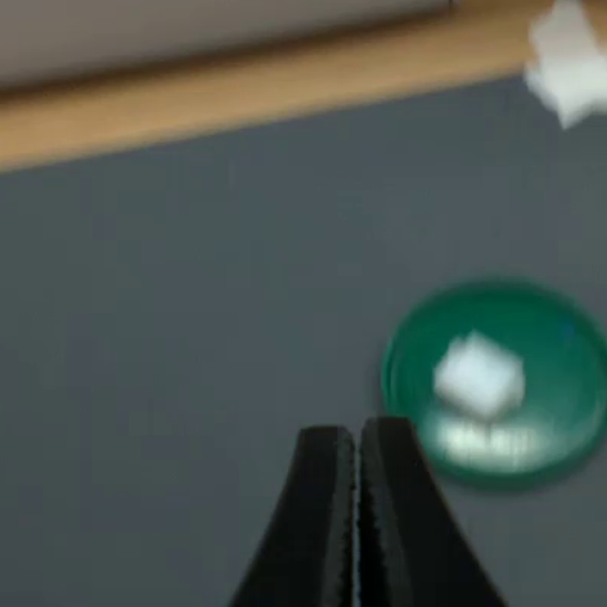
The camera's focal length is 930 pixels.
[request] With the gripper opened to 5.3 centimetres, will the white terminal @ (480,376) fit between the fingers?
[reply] yep
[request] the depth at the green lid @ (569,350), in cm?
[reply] About 34.3 centimetres from the camera.
